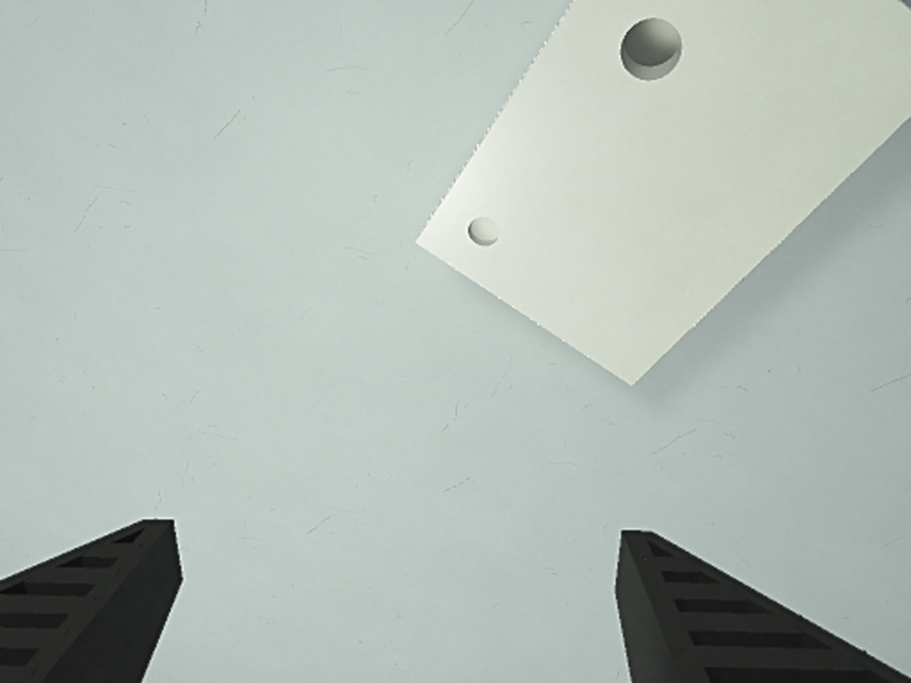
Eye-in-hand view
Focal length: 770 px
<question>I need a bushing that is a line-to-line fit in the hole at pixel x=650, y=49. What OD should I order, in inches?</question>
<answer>0.8 inches</answer>
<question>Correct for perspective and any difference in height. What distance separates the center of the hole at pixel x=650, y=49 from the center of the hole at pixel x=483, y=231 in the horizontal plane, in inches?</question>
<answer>3.7 inches</answer>
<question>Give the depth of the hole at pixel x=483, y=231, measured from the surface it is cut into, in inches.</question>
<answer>0.2 inches</answer>
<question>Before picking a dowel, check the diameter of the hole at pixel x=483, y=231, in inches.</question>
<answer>0.5 inches</answer>
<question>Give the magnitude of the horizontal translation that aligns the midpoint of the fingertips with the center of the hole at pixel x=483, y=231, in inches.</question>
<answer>2.2 inches</answer>
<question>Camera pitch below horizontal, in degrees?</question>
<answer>54 degrees</answer>
